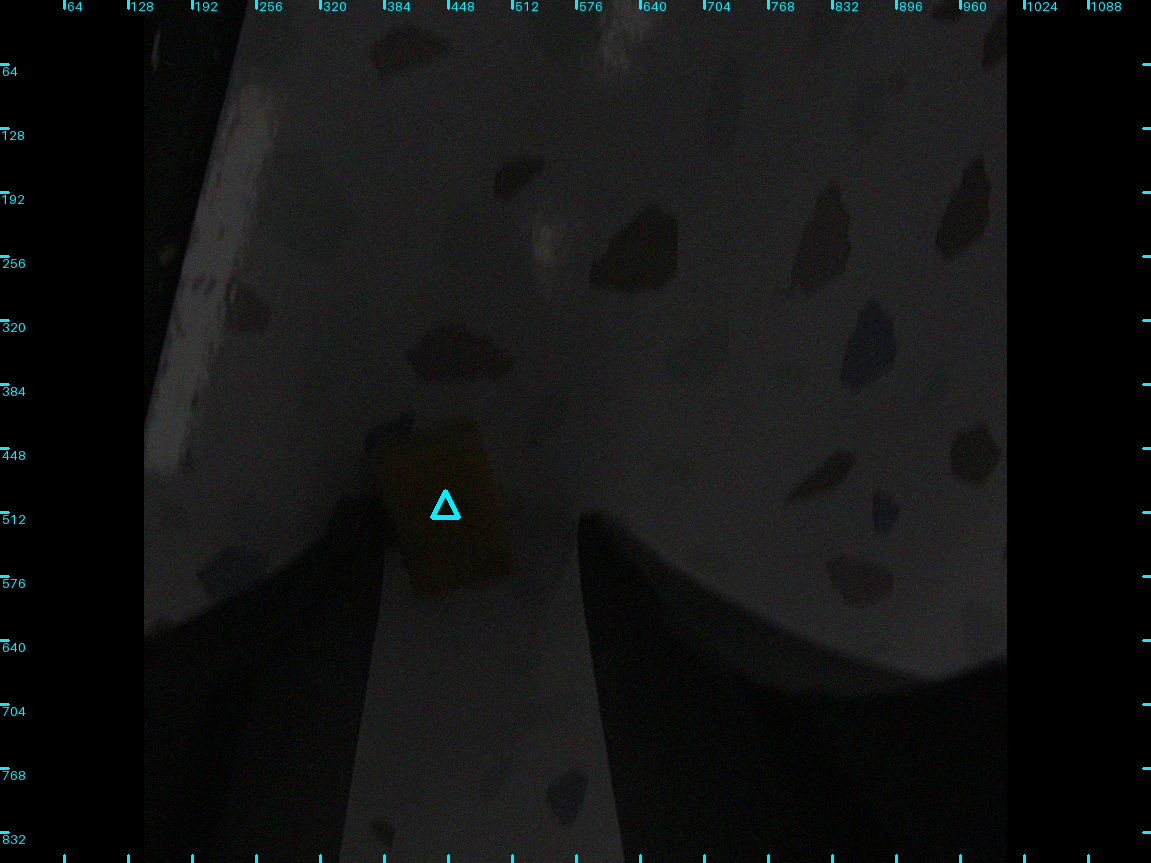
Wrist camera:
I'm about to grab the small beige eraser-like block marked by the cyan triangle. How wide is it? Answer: 21 mm
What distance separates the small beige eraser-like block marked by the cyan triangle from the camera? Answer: 137 mm
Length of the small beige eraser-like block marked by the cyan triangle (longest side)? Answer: 33 mm
